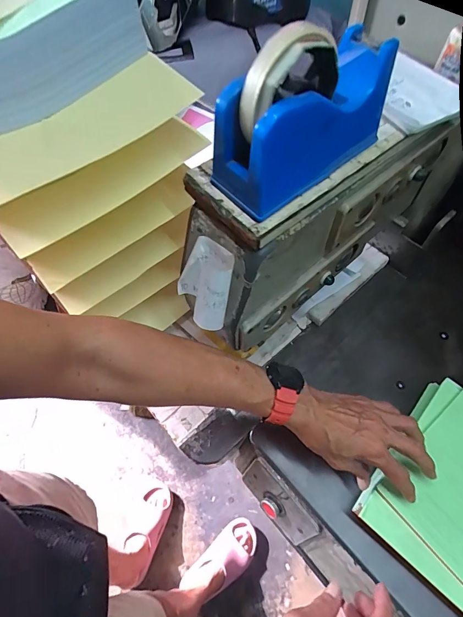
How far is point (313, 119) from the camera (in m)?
0.24
